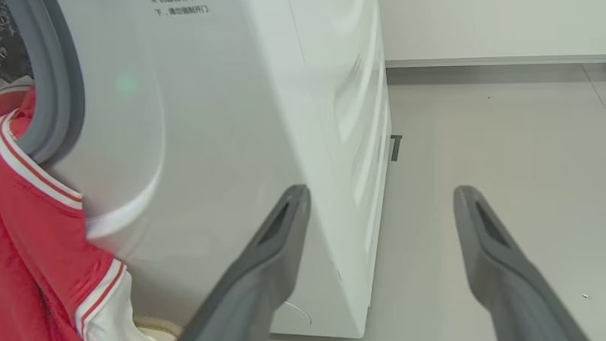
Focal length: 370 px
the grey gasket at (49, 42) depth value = 10.6 inches
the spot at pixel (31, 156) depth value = 14.0 inches
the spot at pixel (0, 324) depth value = 15.9 inches
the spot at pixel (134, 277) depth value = 17.4 inches
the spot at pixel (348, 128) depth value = 15.9 inches
